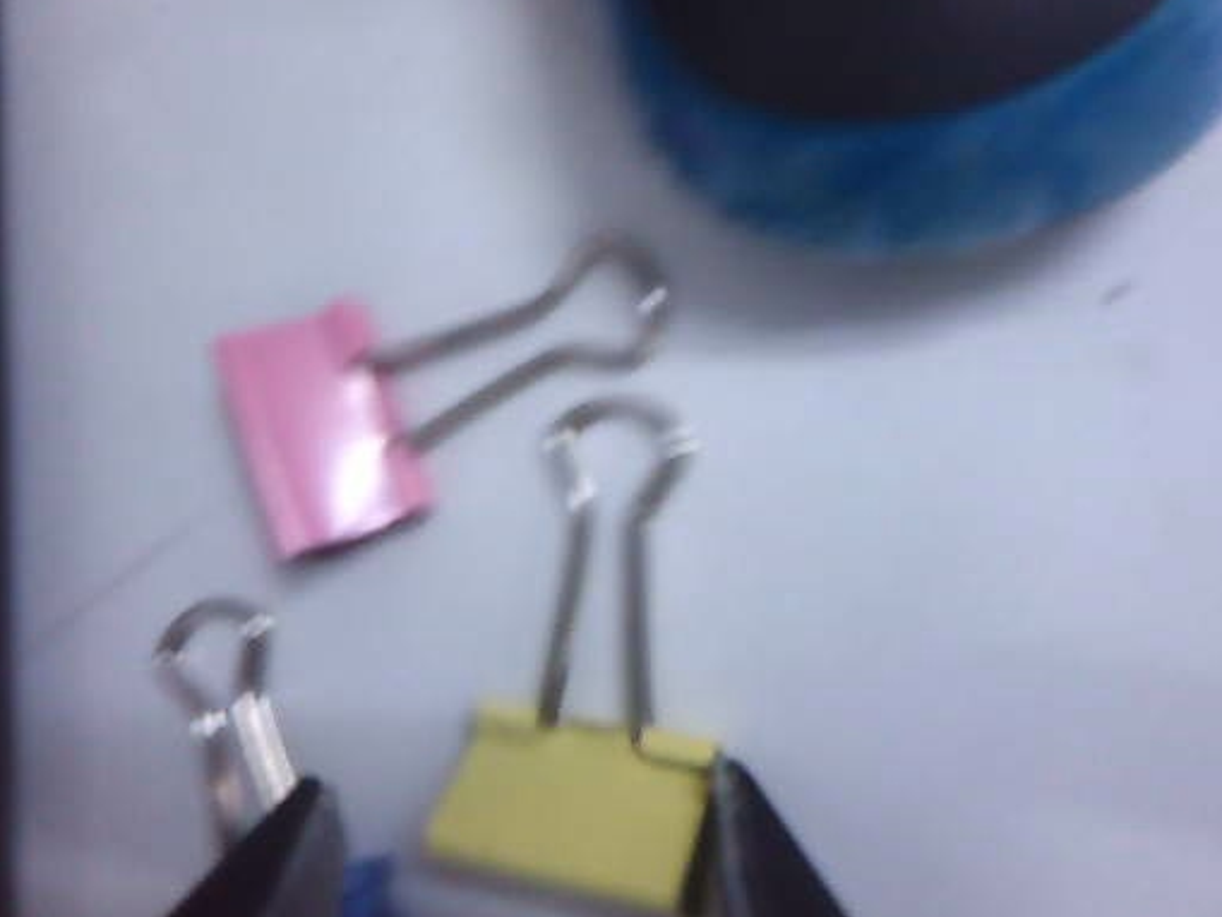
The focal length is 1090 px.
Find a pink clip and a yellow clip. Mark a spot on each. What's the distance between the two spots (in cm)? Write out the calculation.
Pink clip: pixel (337, 469), depth ~ 11.8 cm
Yellow clip: pixel (594, 807), depth ~ 10.7 cm
Difference in the image plane ~ 4.3 cm
Depth difference = 11.8 - 10.7 = 1.1 cm
Straight-line distance = sqrt(difference in the image plane**2 + depth difference**2) = sqrt(4.3**2 + 1.1**2) = 4.4 cm
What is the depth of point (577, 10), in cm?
12.1
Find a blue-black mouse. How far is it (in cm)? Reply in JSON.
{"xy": [930, 15], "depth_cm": 7.7}
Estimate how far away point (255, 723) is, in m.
0.125
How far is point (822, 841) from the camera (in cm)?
10.4
